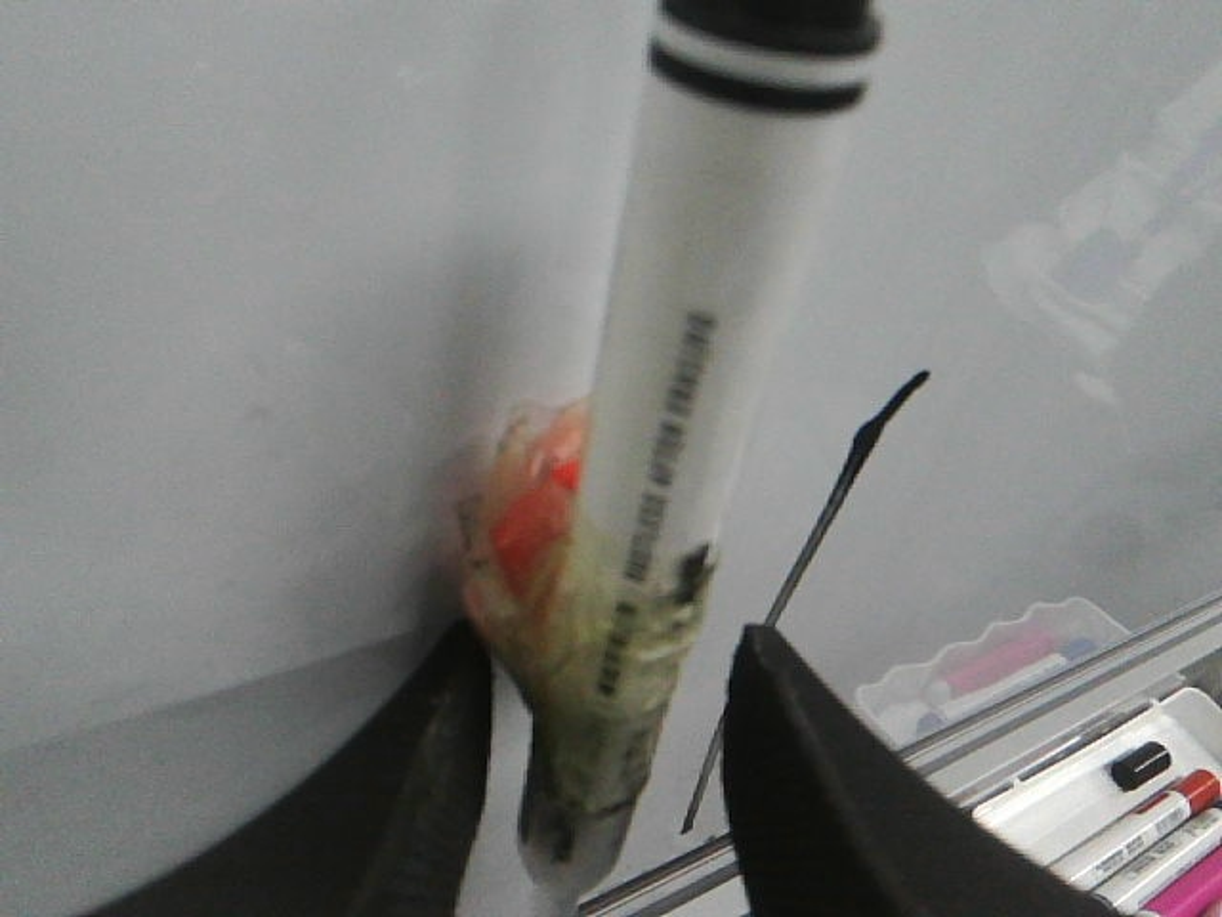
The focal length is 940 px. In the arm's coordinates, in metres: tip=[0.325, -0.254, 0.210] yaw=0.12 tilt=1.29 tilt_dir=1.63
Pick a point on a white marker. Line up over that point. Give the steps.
White marker: at (707, 342)
Going straight down, the gripper lands at: (609, 688)
Gap right in the picture ≈ -0.006 m (measured in the arm's xy plane; from this camera angle, the point appears right of the landing spot)
Gap up in the picture ≈ -0.007 m (measured in the arm's xy plane; from this camera angle, the point appears above the landing spot)
Picture right, in the arm's axes = (cos(yaw), sin(yaw)) = (cos(0.12), sin(0.12)) = (0.993, 0.120)
Picture up, in the arm's axes = (-sin(yaw), cos(yaw)) = (-0.120, 0.993)
Move = gap right × picture right + gap up × picture up = -0.006 × (0.993, 0.120) + (-0.007) × (-0.120, 0.993) = (-0.005, -0.008) m
New position = tip + move = (0.325, -0.254) + (-0.005, -0.008) = (0.320, -0.262) m
Length of the move = √((-0.005)² + (-0.008)²) = 0.009 m
Lined up to begin with (within 0.02 m)? 0.009 < 0.02, so yes
